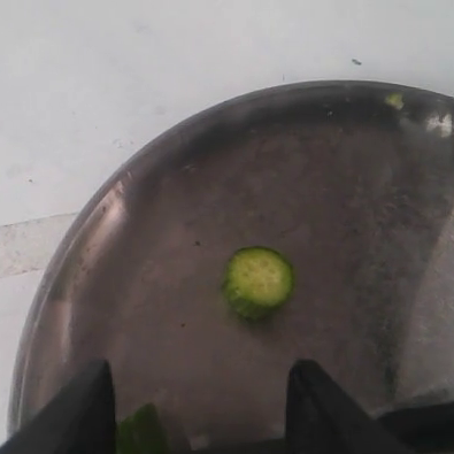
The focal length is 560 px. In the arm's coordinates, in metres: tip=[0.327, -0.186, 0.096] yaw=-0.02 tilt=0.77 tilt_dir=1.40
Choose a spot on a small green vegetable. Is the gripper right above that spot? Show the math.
Small green vegetable: at (140, 435)
Going straight down, the gripper lands at: (169, 433)
Error right in the picture ≈ -0.010 m
Error up in the picture ≈ -0.001 m
Picture right, in the arm's axes = (cos(yaw), sin(yaw)) = (cos(-0.02), sin(-0.02)) = (1.000, -0.020)
Picture up, in the arm's axes = (-sin(yaw), cos(yaw)) = (0.020, 1.000)
Move = error right * picture right + error up * picture up = -0.010 * (1.000, -0.020) + (-0.001) * (0.020, 1.000) = (-0.010, -0.001) m
Goal = tip + move = (0.327, -0.186) + (-0.010, -0.001) = (0.317, -0.187) m
Distance to move = sqrt((-0.010)^2 + (-0.001)^2) = 0.010 m
Lined up (within 0.02 m)? 0.010 < 0.02, so yes
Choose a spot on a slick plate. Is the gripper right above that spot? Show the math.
Slick plate: at (59, 333)
Going straight down, the gripper lands at: (169, 433)
Error right in the picture ≈ -0.039 m
Error up in the picture ≈ 0.031 m
Picture right, in the arm's axes = (cos(yaw), sin(yaw)) = (cos(-0.02), sin(-0.02)) = (1.000, -0.020)
Picture up, in the arm's axes = (-sin(yaw), cos(yaw)) = (0.020, 1.000)
Move = error right * picture right + error up * picture up = -0.039 * (1.000, -0.020) + 0.031 * (0.020, 1.000) = (-0.038, 0.032) m
Goal = tip + move = (0.327, -0.186) + (-0.038, 0.032) = (0.289, -0.154) m
Distance to move = sqrt((-0.038)^2 + 0.032^2) = 0.050 m
Lined up (within 0.02 m)? 0.050 >= 0.02, so no
